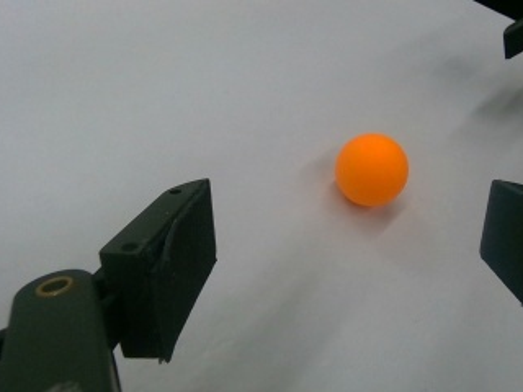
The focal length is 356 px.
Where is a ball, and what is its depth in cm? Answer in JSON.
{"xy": [371, 169], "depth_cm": 18.2}
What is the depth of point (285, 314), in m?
0.159
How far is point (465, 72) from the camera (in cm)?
34.1
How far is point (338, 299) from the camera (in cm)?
16.9
